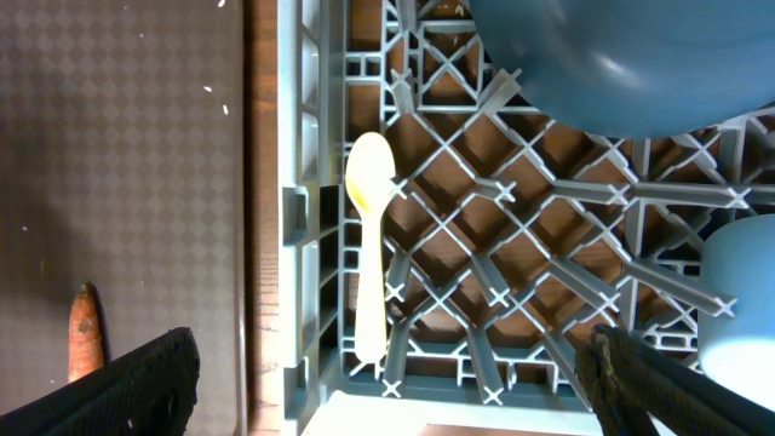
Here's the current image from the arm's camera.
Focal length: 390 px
Along the tool's pointing axis, how far past the tip is the light blue cup located at column 735, row 338, in cm? Answer: Around 7.0 cm.
How distant is the spoon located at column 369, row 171 from the gripper fingertips, in cm? Answer: Around 17.4 cm.
Camera view: the light blue cup located at column 735, row 338 left or right of the gripper? Answer: Right.
